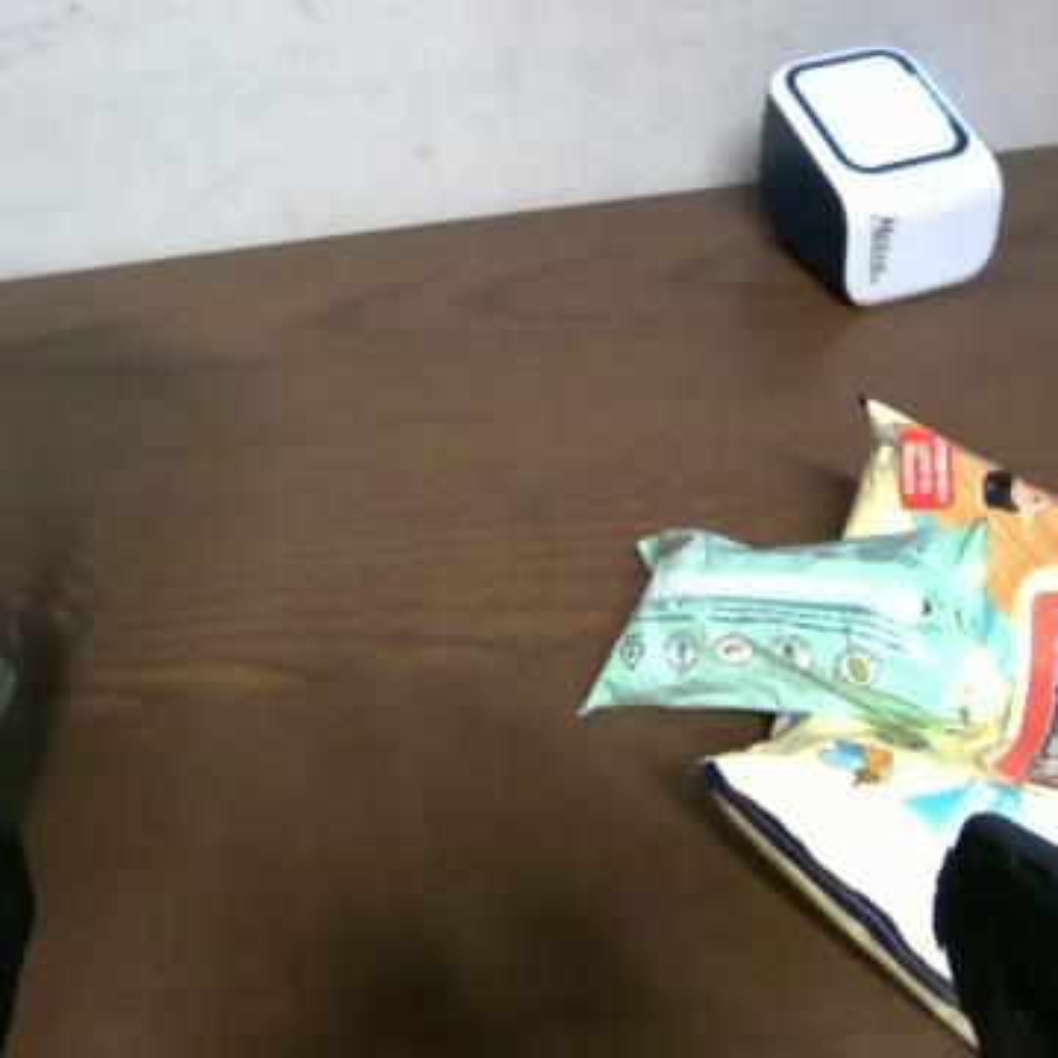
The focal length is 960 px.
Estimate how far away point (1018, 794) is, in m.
0.24
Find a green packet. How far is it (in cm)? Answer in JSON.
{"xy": [839, 627], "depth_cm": 28.2}
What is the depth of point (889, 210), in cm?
45.2
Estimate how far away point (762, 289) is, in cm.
51.1
